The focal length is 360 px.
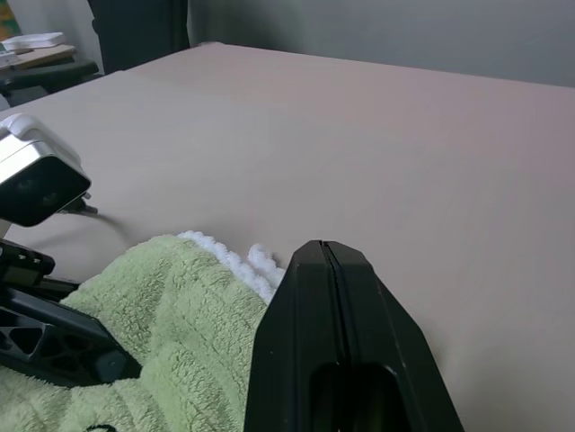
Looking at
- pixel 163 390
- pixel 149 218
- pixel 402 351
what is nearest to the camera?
pixel 402 351

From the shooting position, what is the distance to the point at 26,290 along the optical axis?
0.467 ft

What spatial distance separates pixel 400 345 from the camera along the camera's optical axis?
61mm

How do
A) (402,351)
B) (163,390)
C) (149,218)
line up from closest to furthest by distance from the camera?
(402,351) < (163,390) < (149,218)

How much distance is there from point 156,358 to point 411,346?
0.10m

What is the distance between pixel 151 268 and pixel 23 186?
0.07 m

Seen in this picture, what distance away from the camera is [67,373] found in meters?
0.13

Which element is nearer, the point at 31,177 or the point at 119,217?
the point at 31,177

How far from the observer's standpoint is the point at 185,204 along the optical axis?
0.27m

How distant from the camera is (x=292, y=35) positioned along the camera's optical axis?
834mm

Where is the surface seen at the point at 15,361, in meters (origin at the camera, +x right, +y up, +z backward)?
(-0.094, -0.051, -0.124)

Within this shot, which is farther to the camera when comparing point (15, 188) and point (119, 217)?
point (119, 217)

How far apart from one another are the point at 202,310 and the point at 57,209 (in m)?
0.10

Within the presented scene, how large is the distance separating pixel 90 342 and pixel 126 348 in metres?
0.01

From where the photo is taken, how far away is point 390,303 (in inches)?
2.71

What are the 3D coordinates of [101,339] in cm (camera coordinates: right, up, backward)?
(-6.7, -4.5, -12.9)

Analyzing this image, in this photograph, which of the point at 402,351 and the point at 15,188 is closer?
the point at 402,351

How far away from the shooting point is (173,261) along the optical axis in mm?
145

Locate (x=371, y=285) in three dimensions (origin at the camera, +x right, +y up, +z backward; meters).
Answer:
(0.018, -0.014, -0.071)

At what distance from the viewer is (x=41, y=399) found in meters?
0.12

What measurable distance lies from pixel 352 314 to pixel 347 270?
0.01 meters

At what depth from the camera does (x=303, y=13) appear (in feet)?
2.65

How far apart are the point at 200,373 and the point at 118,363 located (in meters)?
0.04
